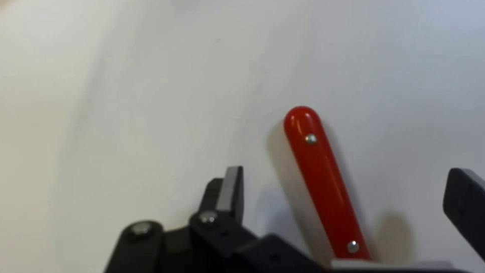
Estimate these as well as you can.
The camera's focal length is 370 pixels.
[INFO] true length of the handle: 0.07 m.
